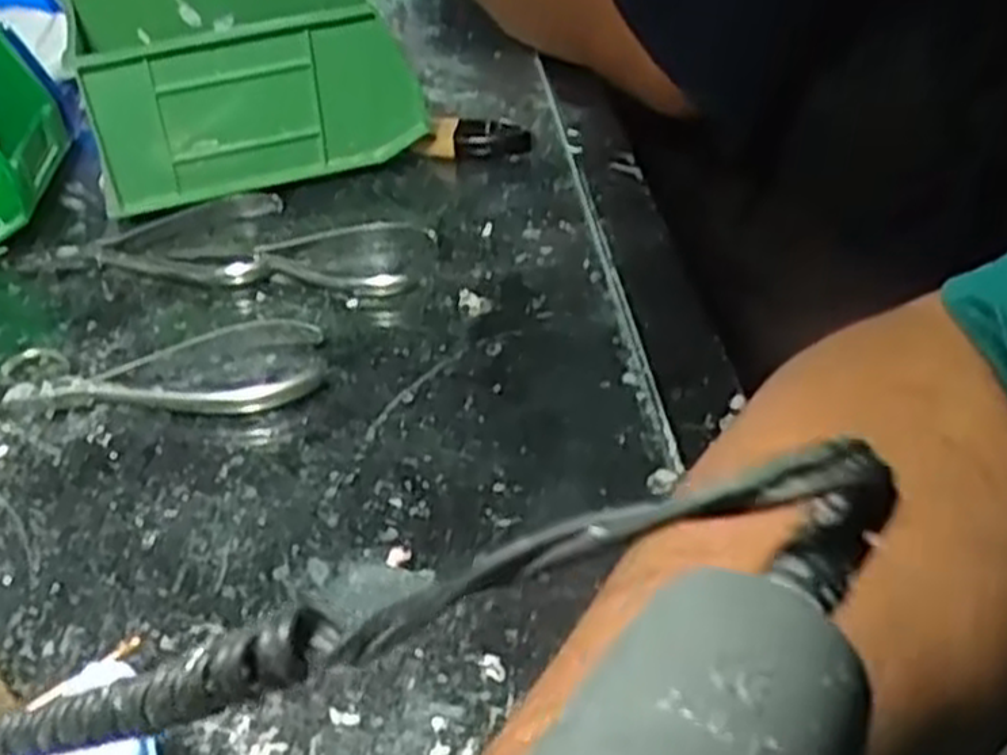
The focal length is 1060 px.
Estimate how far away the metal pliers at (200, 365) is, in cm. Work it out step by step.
Edge pixels: (2, 406), (323, 357)
Actual size across the view ≈ 13.2 cm
Apparent size = √((323 - 2)² + (406 - 357)²) = 325 px
Distance from the camera = focal length × actual size / apparent size = 1060 × 13.2 / 325 = 43.1 cm
